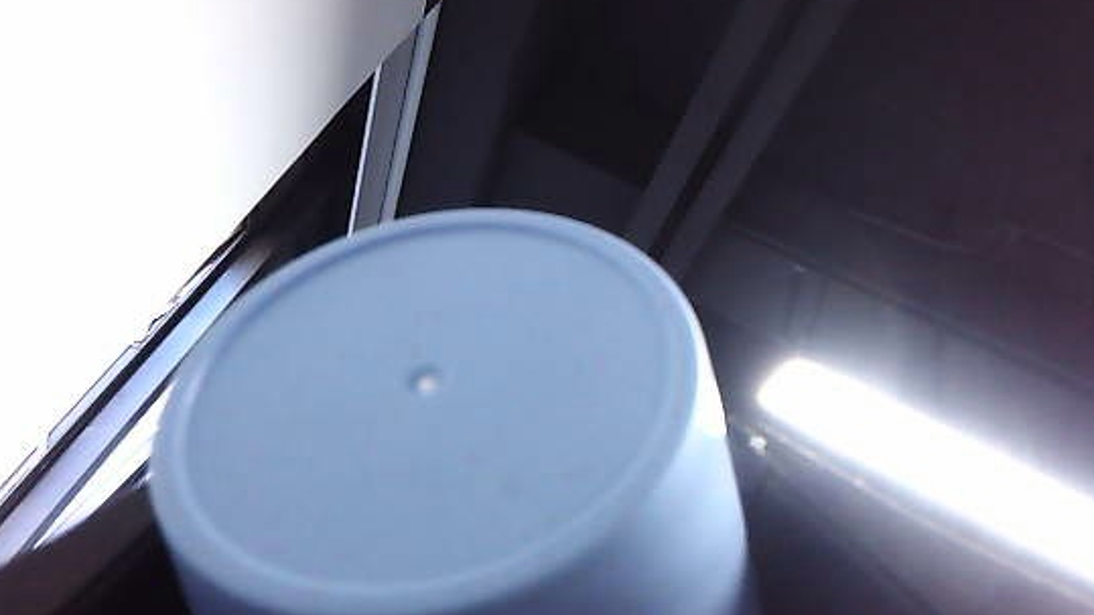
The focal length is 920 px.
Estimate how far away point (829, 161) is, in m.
2.597
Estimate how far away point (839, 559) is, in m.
0.098
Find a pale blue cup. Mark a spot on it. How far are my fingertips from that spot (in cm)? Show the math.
Where the fingertips would meet: at (489, 449), depth ≈ 13.3 cm
Pale blue cup: at (437, 425), depth ≈ 8.8 cm
Ahead = object depth - fingertip depth = 8.8 - 13.3 = -4.5 cm
Right of the fingertips ≈ -0.5 cm
Down from the fingertips ≈ -1.1 cm
Straight-line distance = sqrt(ahead^2 + right^2 + down^2) = sqrt((-4.5)^2 + (-0.5)^2 + (-1.1)^2) = 4.7 cm
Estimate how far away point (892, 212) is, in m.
2.617
